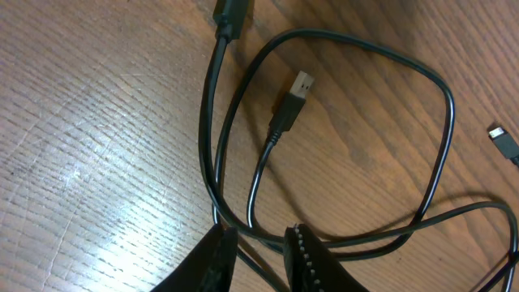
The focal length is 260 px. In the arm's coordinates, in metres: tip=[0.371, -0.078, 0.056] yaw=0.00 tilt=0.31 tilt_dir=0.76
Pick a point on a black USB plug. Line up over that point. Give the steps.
Black USB plug: at (499, 136)
Going straight down, the gripper lands at: (235, 177)
Error right in the image ≈ 0.188 m
Error up in the image ≈ 0.020 m
Image right, in the arm's axes = (cos(yaw), sin(yaw)) = (cos(0.00), sin(0.00)) = (1.000, 0.000)
Image up, in the arm's axes = (-sin(yaw), cos(yaw)) = (0.000, 1.000)
Move = error right × image right + error up × image up = 0.188 × (1.000, 0.000) + 0.020 × (0.000, 1.000) = (0.188, 0.020) m
Goal = tip + move = (0.371, -0.078) + (0.188, 0.020) = (0.559, -0.058) m
Length of the move = √(0.188² + 0.020²) = 0.189 m
Lined up to begin with (within 0.02 m)? 0.189 ≥ 0.02, so no
